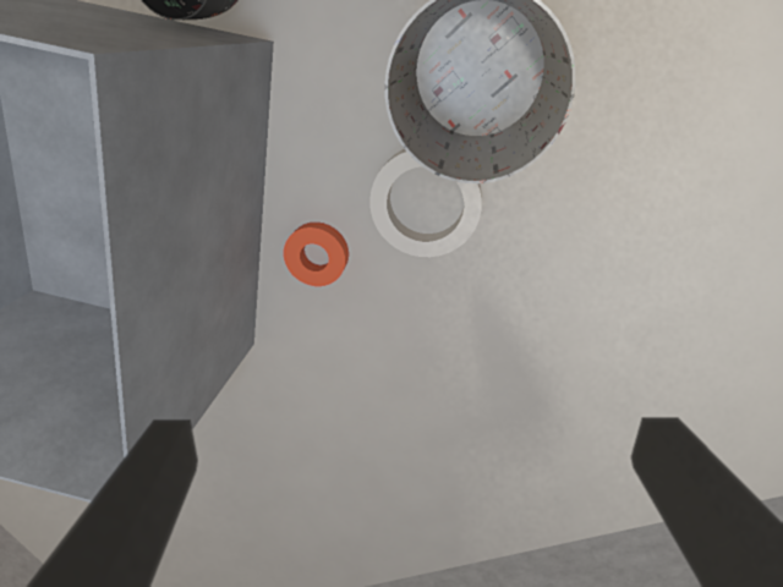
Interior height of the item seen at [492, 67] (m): 0.159
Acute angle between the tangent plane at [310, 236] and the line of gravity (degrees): 90
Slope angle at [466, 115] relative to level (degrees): 0
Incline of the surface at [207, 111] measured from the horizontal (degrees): 90
